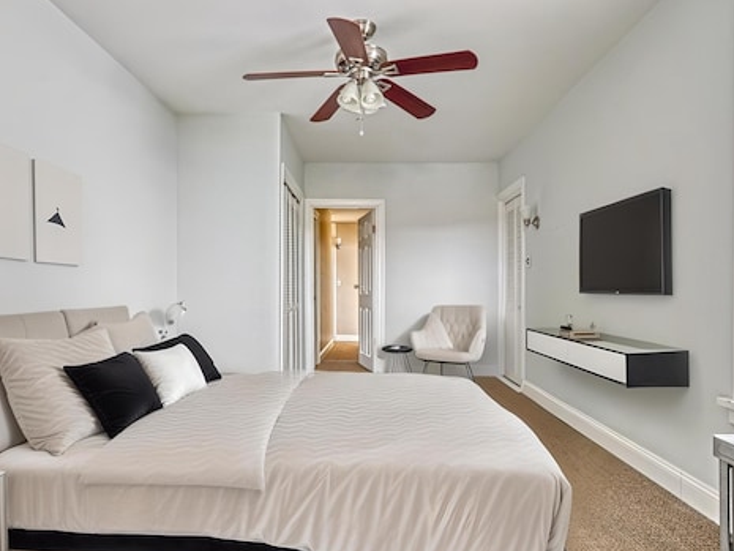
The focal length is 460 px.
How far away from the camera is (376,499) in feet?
4.94

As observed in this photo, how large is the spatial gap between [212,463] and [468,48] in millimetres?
2687

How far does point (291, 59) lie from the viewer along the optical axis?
2.98 meters

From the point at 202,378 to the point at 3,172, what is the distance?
4.45 ft

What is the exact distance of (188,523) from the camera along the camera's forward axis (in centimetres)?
157

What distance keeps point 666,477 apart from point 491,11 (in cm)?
261

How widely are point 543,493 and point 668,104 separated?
2116mm

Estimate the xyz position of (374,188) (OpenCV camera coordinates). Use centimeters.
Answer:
(9, -103, 552)

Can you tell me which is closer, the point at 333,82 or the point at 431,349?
the point at 333,82

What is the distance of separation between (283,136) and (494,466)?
3380mm

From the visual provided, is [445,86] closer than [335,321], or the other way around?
[445,86]

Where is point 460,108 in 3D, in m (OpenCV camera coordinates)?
(0.76, -1.36, 3.81)

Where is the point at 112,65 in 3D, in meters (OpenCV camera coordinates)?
(-1.61, -1.33, 2.97)

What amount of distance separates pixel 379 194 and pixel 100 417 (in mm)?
4168

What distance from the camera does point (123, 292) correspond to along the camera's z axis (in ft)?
10.1

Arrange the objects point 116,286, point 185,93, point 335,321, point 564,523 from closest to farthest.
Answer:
1. point 564,523
2. point 116,286
3. point 185,93
4. point 335,321

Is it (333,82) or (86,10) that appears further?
(333,82)

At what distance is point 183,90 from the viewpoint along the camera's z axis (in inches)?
136

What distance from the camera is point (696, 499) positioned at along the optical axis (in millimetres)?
2118

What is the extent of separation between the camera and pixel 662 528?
1.98 m

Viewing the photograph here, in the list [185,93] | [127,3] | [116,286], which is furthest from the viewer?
[185,93]

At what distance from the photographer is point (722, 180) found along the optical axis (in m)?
2.06

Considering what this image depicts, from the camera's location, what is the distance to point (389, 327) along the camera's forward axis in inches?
215
